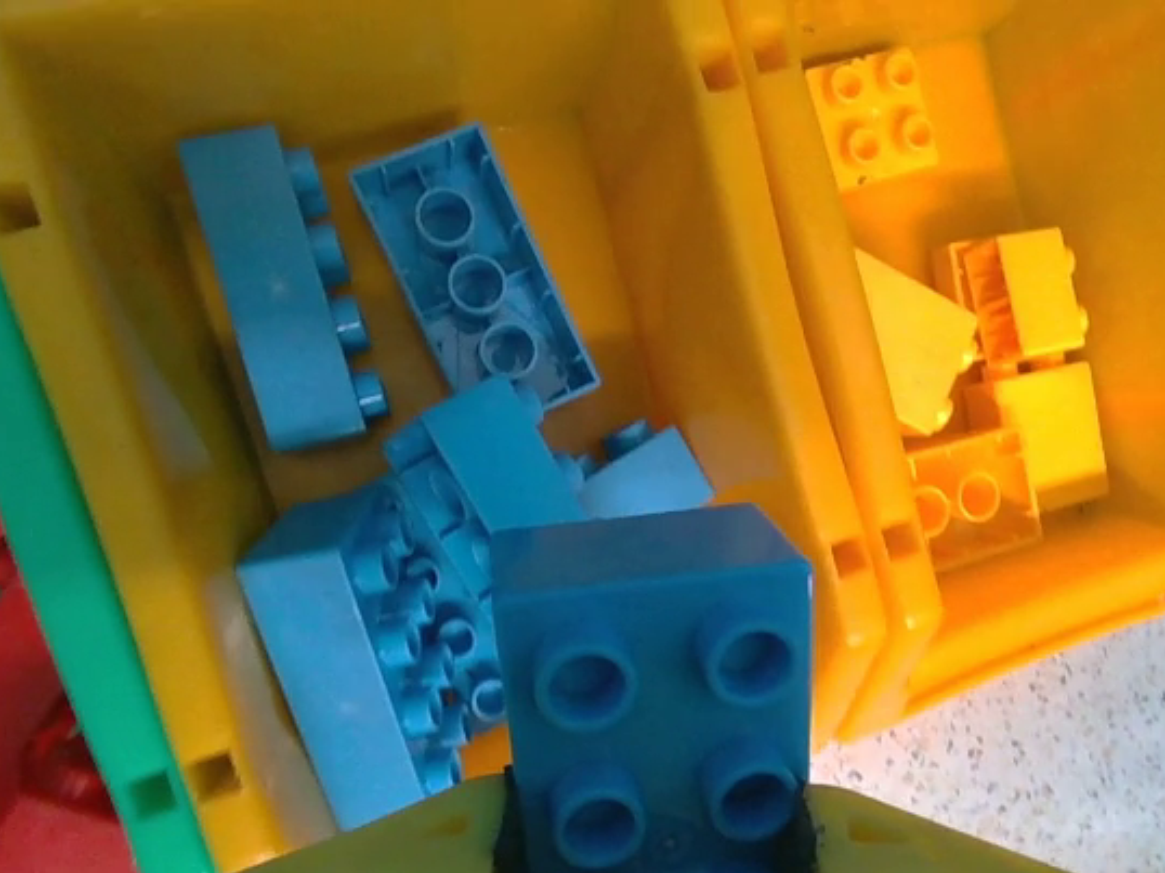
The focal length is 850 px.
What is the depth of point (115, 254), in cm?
13.7
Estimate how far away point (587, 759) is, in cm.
8.3
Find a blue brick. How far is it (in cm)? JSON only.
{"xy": [648, 653], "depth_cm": 8.1}
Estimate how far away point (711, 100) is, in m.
0.14
